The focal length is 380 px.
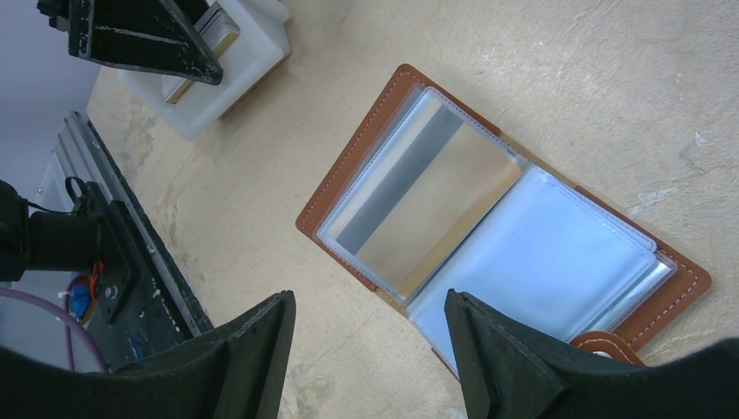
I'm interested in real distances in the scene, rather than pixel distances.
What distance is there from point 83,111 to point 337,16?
562mm

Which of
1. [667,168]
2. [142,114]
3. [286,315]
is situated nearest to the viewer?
[286,315]

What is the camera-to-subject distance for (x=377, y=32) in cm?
24.8

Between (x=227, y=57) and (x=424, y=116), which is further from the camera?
(x=227, y=57)

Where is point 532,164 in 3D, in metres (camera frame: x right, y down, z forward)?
(0.072, -0.023, 0.175)

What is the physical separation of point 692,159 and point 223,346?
0.574ft

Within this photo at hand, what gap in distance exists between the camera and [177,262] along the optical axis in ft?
1.162

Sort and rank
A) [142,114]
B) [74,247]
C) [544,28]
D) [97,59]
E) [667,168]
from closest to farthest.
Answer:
1. [667,168]
2. [544,28]
3. [97,59]
4. [74,247]
5. [142,114]

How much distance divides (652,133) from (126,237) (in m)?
0.465

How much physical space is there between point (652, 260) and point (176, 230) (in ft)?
1.220

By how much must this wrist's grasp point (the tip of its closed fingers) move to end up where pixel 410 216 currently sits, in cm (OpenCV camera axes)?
(1.8, -2.6, 3.6)

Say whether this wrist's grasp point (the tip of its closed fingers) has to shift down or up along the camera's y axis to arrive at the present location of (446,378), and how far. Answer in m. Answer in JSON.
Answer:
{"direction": "down", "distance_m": 0.056}

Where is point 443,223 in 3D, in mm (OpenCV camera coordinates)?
(32, 4, 182)

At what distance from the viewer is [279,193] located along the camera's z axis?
28.2 cm

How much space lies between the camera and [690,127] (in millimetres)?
146

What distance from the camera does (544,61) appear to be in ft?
0.599

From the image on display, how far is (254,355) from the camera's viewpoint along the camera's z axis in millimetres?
95

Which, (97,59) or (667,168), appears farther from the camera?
(97,59)

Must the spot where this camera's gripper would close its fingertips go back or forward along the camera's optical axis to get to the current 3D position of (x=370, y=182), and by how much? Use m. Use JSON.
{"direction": "forward", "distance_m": 0.037}

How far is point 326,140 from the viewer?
26.1cm

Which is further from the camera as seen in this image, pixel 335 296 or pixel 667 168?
pixel 335 296

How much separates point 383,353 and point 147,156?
0.364 m

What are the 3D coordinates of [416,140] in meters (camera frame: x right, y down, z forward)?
(0.018, -0.034, 0.177)

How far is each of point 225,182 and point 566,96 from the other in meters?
0.267

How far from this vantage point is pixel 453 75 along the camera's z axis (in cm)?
21.1

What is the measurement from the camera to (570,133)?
0.171 m

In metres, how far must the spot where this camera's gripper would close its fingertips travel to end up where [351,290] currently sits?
0.087
